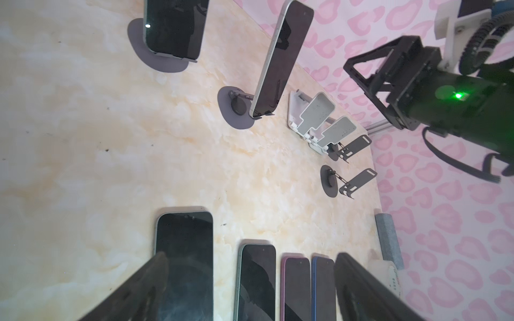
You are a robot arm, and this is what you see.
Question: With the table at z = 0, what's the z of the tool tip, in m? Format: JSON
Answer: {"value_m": 0.162}

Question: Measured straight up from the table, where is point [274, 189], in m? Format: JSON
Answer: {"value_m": 0.000}

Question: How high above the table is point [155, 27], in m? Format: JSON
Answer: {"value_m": 0.063}

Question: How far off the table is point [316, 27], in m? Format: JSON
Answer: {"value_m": 0.085}

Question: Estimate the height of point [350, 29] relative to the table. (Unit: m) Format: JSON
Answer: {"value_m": 0.142}

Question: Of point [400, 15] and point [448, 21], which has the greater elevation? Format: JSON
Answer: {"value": "point [448, 21]"}

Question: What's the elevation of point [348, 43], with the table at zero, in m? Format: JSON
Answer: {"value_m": 0.121}

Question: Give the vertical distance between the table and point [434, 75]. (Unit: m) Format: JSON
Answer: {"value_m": 0.249}

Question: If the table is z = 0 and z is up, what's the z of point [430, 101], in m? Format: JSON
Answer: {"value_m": 0.238}

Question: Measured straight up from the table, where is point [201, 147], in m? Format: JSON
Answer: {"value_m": 0.000}

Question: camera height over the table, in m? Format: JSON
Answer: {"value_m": 0.246}

